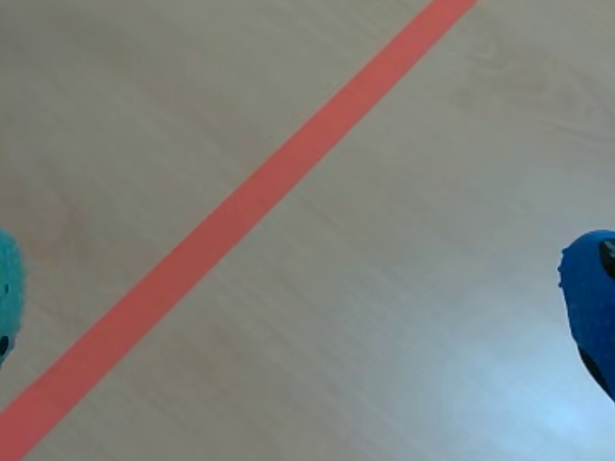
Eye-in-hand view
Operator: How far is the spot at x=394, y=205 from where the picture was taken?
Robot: 33.1 cm
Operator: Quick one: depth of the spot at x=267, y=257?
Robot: 31.8 cm
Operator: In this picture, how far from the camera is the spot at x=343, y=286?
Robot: 31.1 cm
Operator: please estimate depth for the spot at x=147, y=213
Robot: 32.8 cm
